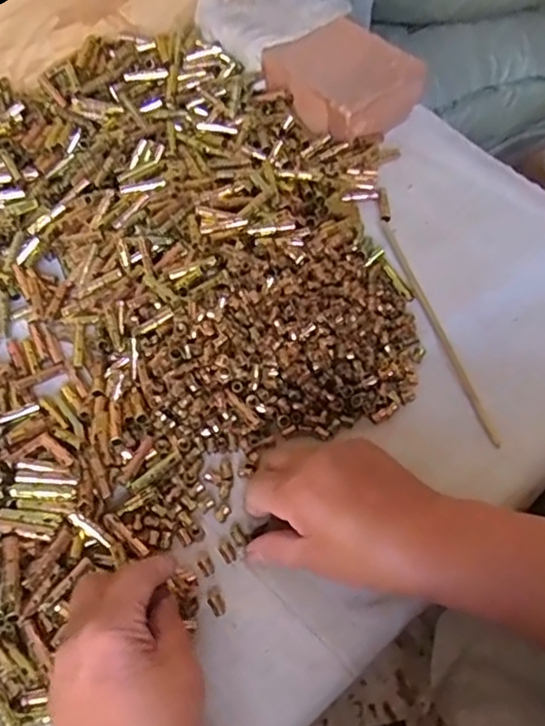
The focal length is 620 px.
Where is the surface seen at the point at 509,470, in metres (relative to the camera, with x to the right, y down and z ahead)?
(0.162, 0.074, 0.428)

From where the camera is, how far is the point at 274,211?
0.518 metres

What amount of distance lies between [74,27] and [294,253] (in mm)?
311

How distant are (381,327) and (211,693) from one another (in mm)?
280

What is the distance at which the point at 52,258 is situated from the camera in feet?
1.808

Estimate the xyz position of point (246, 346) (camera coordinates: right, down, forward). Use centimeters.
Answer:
(-1.9, -1.2, 45.3)

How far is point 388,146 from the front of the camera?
1.942ft

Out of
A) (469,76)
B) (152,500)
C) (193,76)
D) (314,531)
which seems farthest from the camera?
(469,76)

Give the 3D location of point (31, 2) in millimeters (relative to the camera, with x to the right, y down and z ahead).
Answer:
(-206, -309, 536)

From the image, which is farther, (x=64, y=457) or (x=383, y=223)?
(x=383, y=223)

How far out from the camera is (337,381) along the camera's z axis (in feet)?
1.483

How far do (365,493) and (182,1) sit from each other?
0.536m

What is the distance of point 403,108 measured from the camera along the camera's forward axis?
60.8 centimetres

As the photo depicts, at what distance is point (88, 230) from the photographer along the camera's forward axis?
54.2 cm

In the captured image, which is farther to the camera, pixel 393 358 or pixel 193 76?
pixel 193 76

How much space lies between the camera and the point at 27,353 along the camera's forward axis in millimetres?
499

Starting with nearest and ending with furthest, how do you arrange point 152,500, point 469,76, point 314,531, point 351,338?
point 314,531, point 152,500, point 351,338, point 469,76

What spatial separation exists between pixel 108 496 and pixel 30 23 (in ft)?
1.375

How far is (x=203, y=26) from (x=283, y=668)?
0.586 m

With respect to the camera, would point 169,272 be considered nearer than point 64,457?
No

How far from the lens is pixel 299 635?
37.8 cm

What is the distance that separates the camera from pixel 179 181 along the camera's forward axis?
0.543m

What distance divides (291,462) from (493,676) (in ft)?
0.755
